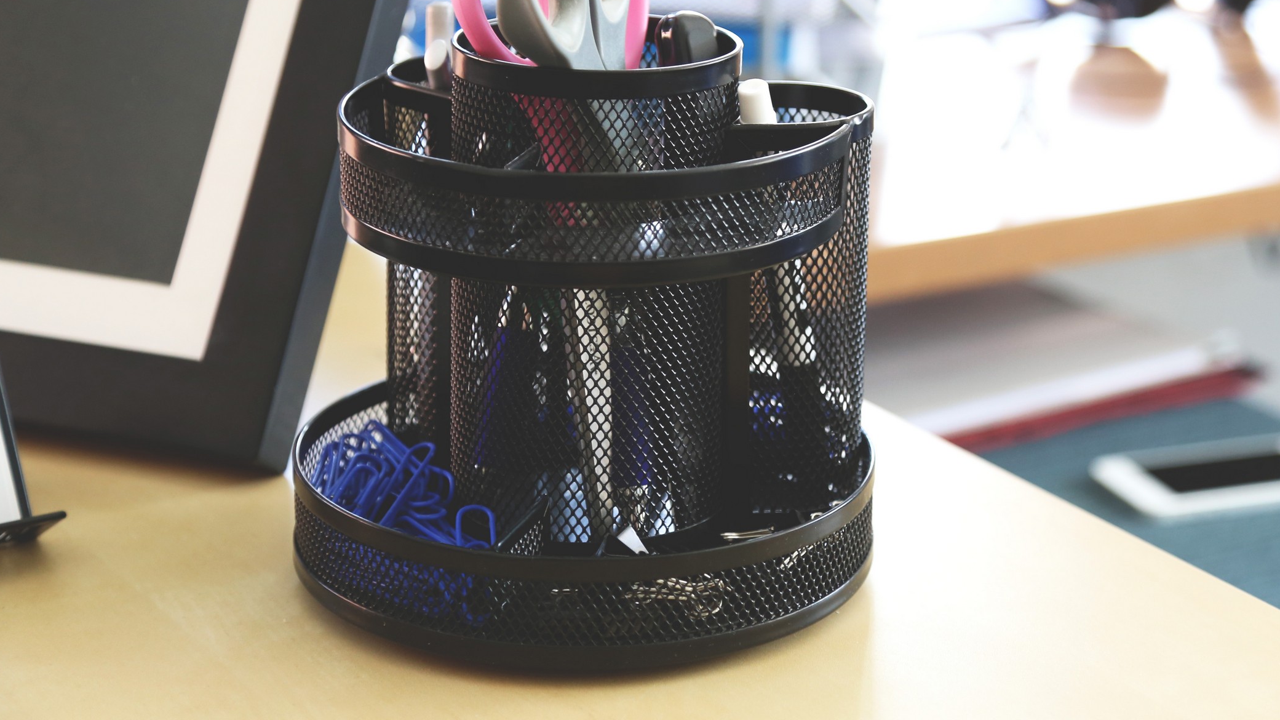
Side to side, the width of the black mesh desk organizer is about 15.6cm.
Judging from the image, the round organizer base tray located at [591, 579] is about 14.4cm long.
The round organizer base tray located at [591, 579] has a depth from the camera of 60.4cm.
Looking through the camera, the black mesh desk organizer is about 61.5cm away.
The straight-line distance between the white smartphone located at [1234, 476] and the round organizer base tray located at [591, 579] is 60.6cm.
